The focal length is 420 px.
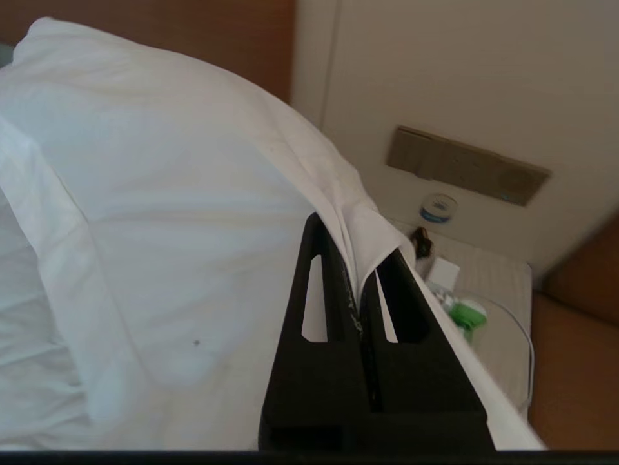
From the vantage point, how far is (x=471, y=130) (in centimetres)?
66.2

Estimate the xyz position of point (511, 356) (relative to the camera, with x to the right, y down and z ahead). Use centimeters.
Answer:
(37.6, 23.0, 76.1)

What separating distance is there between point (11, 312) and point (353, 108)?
0.64 m

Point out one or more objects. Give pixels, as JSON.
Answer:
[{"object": "white pillowcase", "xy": [160, 212]}]

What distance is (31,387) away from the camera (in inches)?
23.06

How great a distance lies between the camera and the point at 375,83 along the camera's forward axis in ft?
2.15

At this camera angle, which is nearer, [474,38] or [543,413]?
[474,38]

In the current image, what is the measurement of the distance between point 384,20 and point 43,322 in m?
0.68

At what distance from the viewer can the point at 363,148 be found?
0.77 meters

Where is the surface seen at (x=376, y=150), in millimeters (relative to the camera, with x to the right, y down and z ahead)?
(123, -152, 763)

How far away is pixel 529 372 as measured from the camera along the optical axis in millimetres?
754

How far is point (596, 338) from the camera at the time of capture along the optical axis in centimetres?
84.1

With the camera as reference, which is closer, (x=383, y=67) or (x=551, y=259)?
(x=383, y=67)

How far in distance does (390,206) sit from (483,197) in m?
0.19

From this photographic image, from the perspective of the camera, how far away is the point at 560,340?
2.700 ft

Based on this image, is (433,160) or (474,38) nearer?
(474,38)

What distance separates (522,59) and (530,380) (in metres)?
0.56

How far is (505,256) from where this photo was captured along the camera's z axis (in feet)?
2.90
